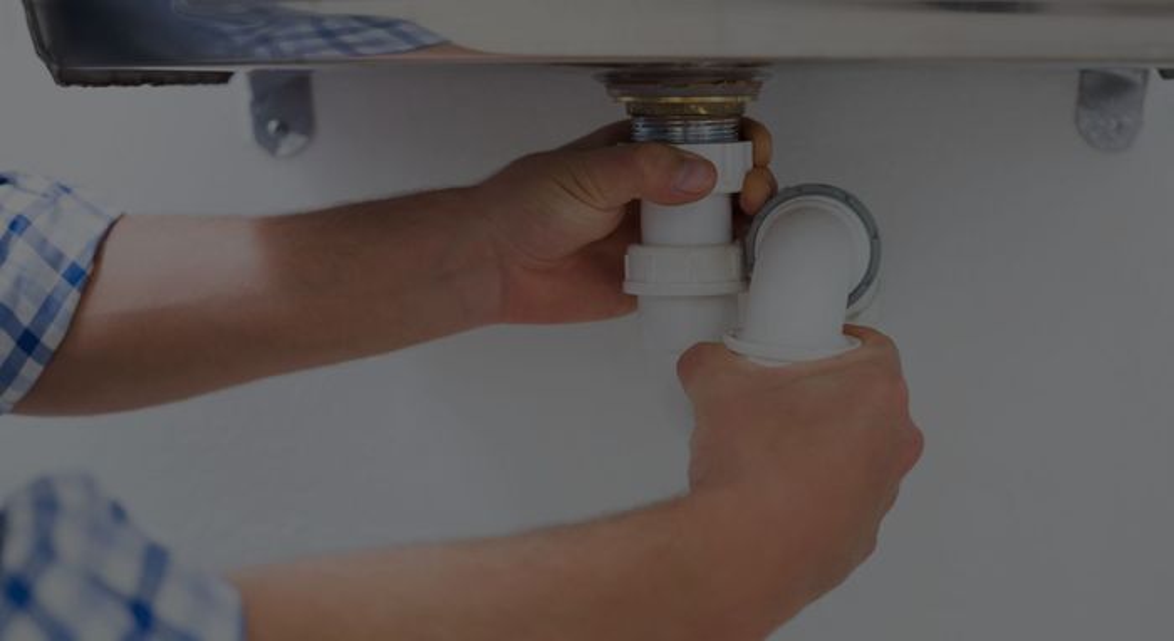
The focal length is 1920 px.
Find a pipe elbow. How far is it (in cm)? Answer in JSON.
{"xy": [805, 276], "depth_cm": 83.6}
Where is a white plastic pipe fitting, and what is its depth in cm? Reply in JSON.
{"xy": [691, 259], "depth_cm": 87.2}
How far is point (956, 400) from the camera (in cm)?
108.0
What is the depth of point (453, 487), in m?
1.11
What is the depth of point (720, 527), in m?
0.75
